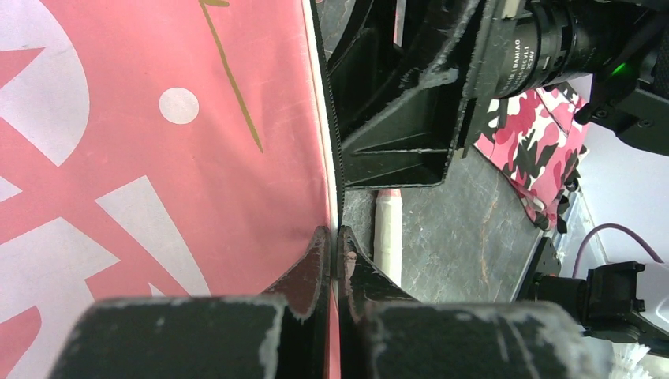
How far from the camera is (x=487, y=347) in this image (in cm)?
3.1

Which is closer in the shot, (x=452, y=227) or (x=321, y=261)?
(x=321, y=261)

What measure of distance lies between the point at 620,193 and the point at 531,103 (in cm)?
33.4

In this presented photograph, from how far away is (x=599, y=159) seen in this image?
0.639m

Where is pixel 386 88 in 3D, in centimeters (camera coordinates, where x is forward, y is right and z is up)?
(15.9, 2.1, 4.7)

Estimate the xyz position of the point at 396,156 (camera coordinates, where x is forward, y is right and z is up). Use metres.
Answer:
(0.186, 0.031, 0.018)

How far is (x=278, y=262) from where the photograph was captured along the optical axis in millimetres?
152

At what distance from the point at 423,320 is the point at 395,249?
11.07 inches

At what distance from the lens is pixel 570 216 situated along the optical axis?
0.635 m

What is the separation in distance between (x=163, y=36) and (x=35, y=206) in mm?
88

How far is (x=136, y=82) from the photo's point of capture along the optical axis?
14.7 centimetres

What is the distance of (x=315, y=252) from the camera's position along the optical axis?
0.359 ft

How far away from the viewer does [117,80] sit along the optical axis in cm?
14.6

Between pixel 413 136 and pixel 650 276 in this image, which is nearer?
pixel 413 136

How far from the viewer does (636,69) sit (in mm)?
178

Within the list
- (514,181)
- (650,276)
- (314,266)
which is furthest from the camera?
(514,181)

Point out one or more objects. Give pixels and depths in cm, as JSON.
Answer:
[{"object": "pink fabric", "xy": [158, 157], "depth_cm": 15.0}]

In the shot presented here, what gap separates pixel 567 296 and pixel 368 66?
45.1 cm
